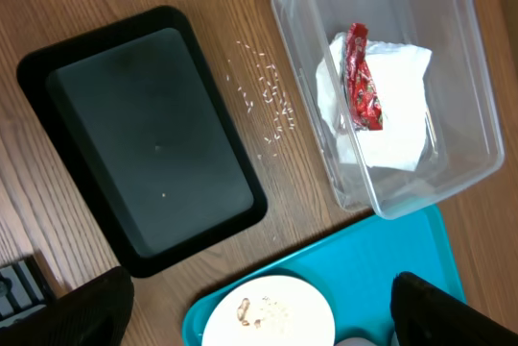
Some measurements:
**Would a 44 centimetres advance of the TCP along its approach vector fall short of the black tray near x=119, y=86?**
No.

**Along the gripper's forward direction, how far do the fingertips have left to the red wrapper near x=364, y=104? Roughly is fine.**
Approx. 33 centimetres.

**Is the black tray left or right of the robot hand?**
Left.

**Left or right: where is the red wrapper relative to the jaws?**
Right.

